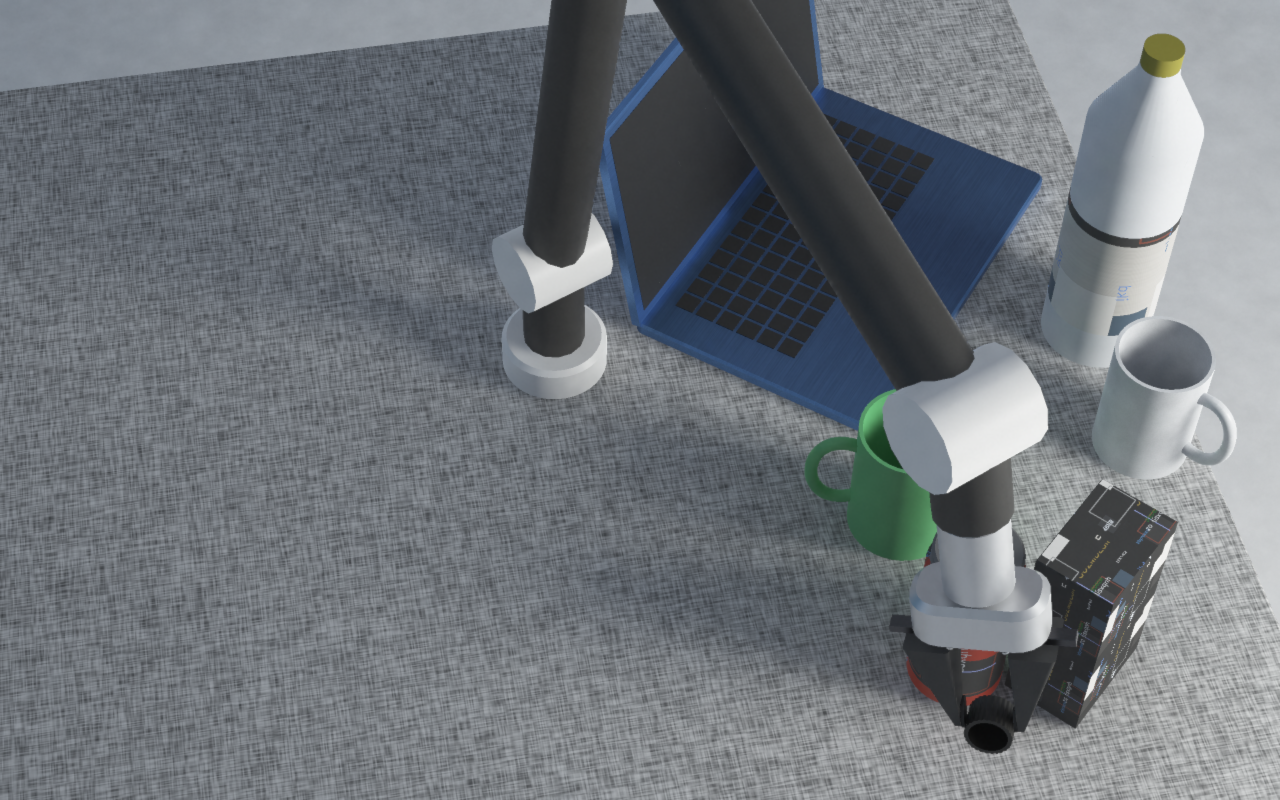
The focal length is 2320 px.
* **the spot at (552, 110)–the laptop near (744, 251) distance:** 0.4 m.
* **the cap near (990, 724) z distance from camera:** 1.5 m.
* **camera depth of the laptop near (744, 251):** 2.0 m.
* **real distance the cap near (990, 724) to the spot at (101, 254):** 0.9 m.
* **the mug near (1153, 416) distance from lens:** 1.8 m.
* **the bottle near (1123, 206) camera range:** 1.8 m.
